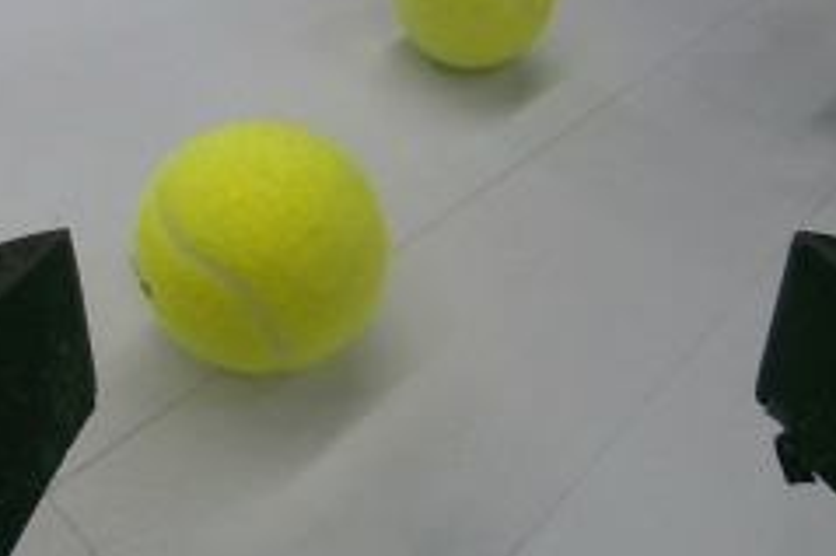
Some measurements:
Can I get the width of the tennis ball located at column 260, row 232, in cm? 6.2 cm
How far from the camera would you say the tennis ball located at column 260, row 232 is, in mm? Maybe 172 mm.
